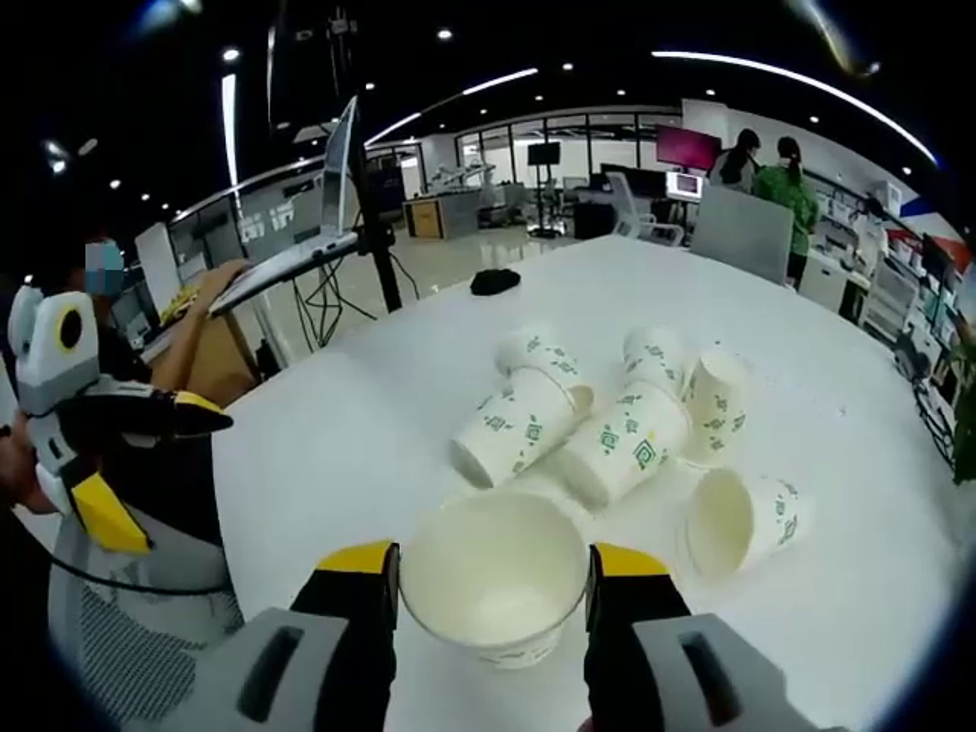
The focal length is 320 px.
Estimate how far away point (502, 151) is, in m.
4.609
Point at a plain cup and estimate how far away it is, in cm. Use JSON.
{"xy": [523, 420], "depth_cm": 22.4}
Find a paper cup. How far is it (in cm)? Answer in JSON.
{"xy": [496, 565], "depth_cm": 9.3}
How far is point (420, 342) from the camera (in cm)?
44.5
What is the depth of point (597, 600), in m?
0.072
